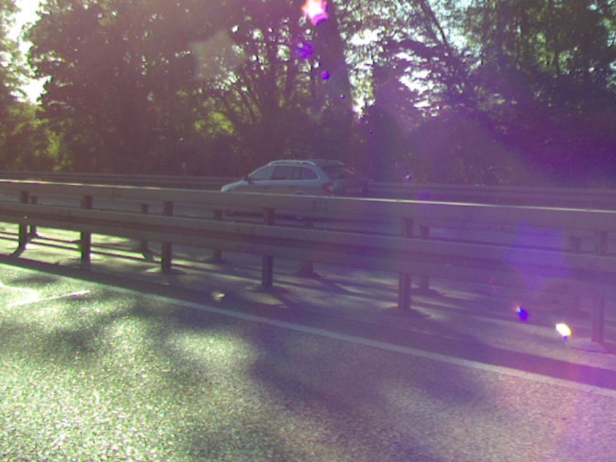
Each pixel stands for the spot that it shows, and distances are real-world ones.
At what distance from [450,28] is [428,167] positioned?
22.5 ft

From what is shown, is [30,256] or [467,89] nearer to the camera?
[30,256]

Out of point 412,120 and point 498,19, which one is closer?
point 412,120

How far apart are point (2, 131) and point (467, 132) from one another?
40089mm

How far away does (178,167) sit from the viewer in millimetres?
38176

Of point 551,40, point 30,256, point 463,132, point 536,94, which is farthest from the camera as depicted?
point 551,40

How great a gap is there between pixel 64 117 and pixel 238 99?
10710 millimetres

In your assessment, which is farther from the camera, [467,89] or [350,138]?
[350,138]

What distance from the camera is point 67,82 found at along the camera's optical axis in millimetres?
43402

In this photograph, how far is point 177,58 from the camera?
120 ft

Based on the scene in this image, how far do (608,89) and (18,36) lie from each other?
4376 cm

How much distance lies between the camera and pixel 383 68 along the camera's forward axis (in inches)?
1064

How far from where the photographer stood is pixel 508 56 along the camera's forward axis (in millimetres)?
28875

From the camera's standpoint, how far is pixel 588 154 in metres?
23.7

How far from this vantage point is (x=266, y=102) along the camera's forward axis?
41.8 m

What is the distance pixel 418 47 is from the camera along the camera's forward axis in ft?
88.8

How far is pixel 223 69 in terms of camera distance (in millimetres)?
37499

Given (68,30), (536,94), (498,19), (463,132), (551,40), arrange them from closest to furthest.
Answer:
(536,94)
(463,132)
(551,40)
(498,19)
(68,30)

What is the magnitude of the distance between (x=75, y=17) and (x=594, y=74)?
107 ft

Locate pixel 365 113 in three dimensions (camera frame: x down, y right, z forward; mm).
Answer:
(-4249, 2159, 30395)

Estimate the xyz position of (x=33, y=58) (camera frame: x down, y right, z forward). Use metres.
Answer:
(-10.54, -17.03, 52.38)

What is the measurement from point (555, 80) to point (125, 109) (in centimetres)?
2279

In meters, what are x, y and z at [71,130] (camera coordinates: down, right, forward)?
(-5.71, -13.52, 48.71)
